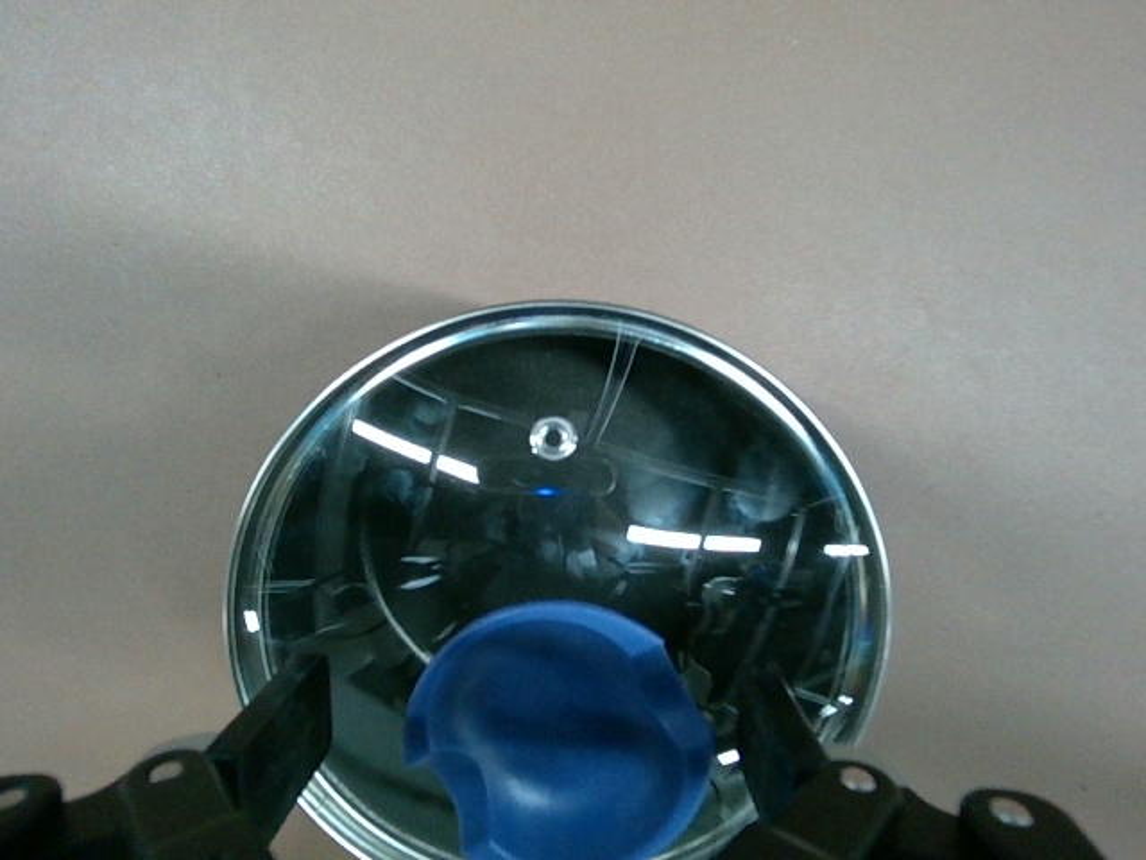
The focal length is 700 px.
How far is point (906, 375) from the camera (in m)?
0.255
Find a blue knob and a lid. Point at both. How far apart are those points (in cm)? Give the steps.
Blue knob: pixel (554, 742), depth ≈ 13.7 cm
Lid: pixel (554, 484), depth ≈ 20.2 cm
Gap in the image plane ≈ 4.7 cm
Depth gap = 20.2 − 13.7 = 6.5 cm
Distance = √(gap in the image plane² + depth gap²) = √(4.7² + 6.5²) = 8.0 cm
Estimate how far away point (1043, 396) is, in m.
0.257
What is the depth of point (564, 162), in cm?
24.0
